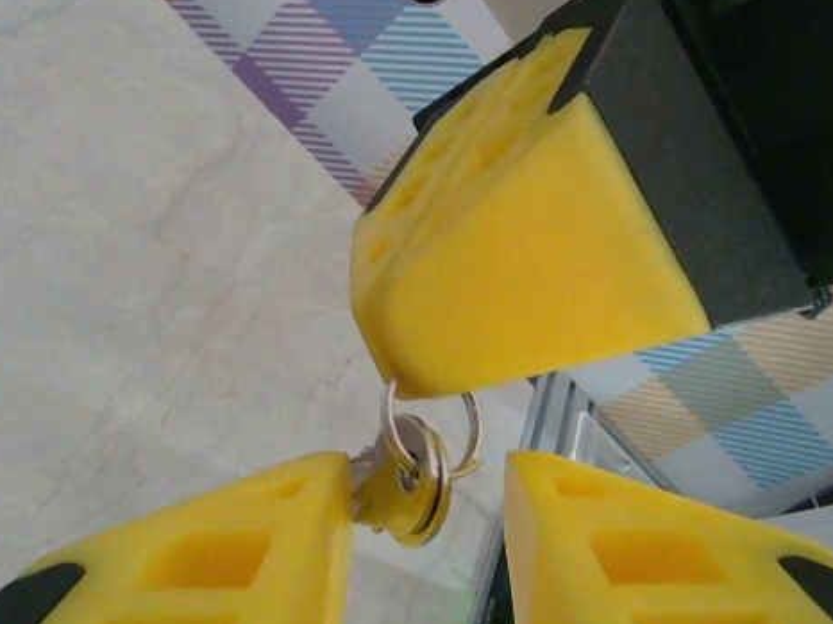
How far are the gripper fingertips from the small brass key seen at <399, 494>?
0.4 centimeters.

